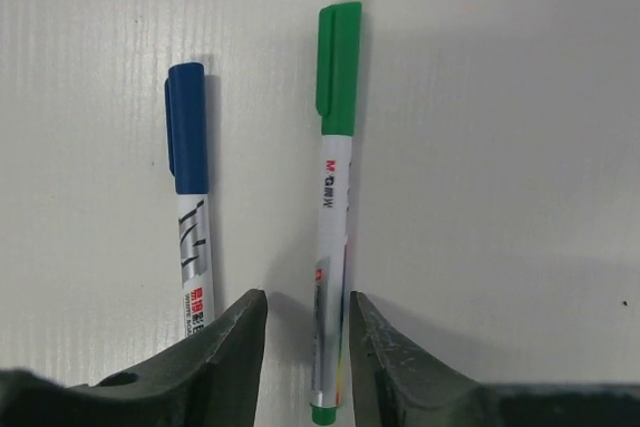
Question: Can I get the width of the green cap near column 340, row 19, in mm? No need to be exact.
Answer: 13 mm

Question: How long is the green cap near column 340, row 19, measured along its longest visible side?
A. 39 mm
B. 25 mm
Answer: A

